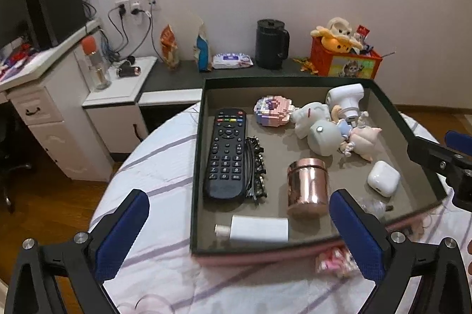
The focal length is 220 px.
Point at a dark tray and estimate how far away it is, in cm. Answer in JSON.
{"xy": [197, 179], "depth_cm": 20.2}
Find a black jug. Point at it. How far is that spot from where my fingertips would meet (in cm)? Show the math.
Where the fingertips would meet: at (236, 184), depth ≈ 13.1 cm
Black jug: at (271, 44), depth ≈ 93.7 cm
Ahead = object depth - fingertip depth = 93.7 - 13.1 = 80.6 cm
Right of the fingertips ≈ 15.7 cm
Down from the fingertips ≈ -41.7 cm
Total distance = √(ahead² + right² + down²) = √(80.6² + 15.7² + (-41.7)²) = 92.1 cm
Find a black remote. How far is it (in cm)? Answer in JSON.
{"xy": [226, 153], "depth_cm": 25.8}
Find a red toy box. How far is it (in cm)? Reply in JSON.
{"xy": [345, 62], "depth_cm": 89.6}
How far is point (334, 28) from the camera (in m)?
0.81
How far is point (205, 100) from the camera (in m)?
0.30
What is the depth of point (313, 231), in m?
0.20
